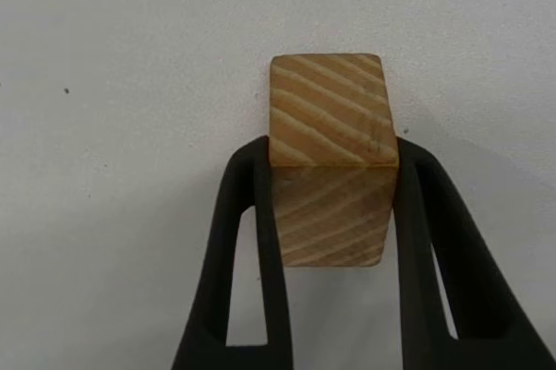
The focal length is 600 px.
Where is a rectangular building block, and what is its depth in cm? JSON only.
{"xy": [332, 131], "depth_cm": 11.5}
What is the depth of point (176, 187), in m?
0.143
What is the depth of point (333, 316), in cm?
14.3
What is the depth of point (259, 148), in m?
0.120
